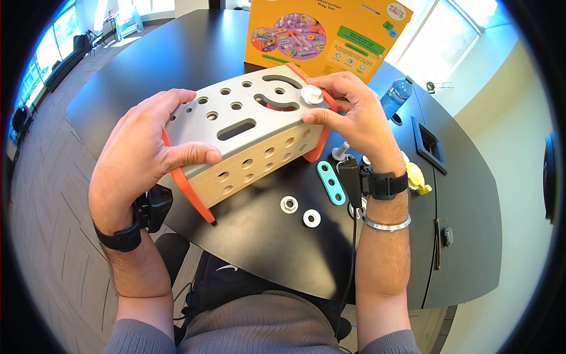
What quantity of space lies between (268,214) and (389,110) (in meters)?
0.48

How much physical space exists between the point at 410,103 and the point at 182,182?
93.1 centimetres

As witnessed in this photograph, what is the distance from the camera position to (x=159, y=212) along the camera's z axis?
177 millimetres

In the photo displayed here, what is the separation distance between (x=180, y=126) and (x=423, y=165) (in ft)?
2.24

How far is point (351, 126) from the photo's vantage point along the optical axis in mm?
204

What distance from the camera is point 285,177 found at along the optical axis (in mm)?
416

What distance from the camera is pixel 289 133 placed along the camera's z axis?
0.24m

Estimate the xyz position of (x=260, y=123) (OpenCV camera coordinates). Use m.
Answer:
(-0.025, -0.067, 0.214)

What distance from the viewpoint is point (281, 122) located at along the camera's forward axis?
8.72 inches

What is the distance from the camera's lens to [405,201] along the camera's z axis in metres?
0.20

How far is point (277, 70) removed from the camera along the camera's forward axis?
26.6cm

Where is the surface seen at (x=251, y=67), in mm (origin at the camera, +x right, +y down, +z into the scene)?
(-95, -355, 499)

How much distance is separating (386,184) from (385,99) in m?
0.40

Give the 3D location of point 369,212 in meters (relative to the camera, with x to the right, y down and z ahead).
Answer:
(0.132, 0.051, 0.246)

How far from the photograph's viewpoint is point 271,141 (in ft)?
0.76

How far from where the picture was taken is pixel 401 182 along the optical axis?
196mm

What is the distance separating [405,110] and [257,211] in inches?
29.18

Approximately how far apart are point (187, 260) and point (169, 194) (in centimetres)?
91.1
